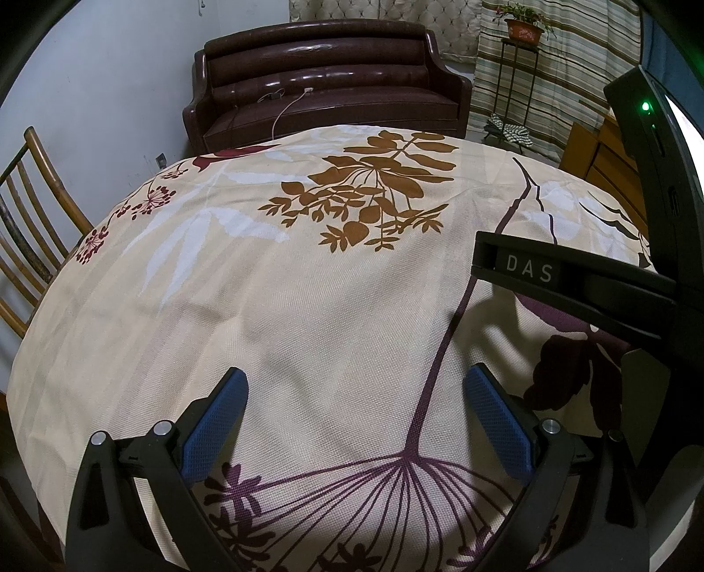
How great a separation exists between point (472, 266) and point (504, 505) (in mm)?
102

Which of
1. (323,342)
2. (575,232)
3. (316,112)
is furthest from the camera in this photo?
(316,112)

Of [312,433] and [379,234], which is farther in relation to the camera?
[379,234]

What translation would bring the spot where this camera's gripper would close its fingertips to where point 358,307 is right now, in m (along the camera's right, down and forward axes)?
(0.001, -0.029, 0.002)

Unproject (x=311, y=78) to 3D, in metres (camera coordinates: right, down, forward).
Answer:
(-0.317, -1.528, 1.431)

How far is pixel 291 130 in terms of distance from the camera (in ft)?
4.344

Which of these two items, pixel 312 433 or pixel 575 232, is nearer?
pixel 312 433

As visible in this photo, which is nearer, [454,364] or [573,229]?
[454,364]

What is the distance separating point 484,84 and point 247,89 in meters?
1.895

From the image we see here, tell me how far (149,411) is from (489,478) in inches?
6.16

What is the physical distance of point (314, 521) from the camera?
74 mm

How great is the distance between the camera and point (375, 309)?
0.132m

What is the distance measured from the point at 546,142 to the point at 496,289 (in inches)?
96.57

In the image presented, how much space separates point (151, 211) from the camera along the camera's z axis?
7.76 inches

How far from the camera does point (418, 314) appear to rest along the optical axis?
0.425 ft

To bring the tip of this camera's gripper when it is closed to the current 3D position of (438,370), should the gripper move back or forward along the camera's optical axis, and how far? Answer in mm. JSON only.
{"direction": "back", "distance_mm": 19}

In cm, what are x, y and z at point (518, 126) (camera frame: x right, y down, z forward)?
(130.2, -136.0, 155.8)

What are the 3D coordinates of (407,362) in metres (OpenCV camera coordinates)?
(0.022, 0.029, 0.114)

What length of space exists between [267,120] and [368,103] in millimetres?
603

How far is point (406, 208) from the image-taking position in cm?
18.1

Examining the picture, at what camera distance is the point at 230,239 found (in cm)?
16.7

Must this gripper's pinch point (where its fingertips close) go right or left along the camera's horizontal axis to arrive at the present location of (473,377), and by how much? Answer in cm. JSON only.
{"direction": "right", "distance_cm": 4.8}

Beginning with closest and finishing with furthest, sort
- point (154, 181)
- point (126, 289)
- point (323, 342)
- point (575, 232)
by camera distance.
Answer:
point (323, 342) < point (126, 289) < point (575, 232) < point (154, 181)

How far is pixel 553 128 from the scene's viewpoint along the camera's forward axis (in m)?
1.450

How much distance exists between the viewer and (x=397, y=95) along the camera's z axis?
1.395 metres

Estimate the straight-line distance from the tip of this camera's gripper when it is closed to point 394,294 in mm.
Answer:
41

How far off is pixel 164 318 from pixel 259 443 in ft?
0.305
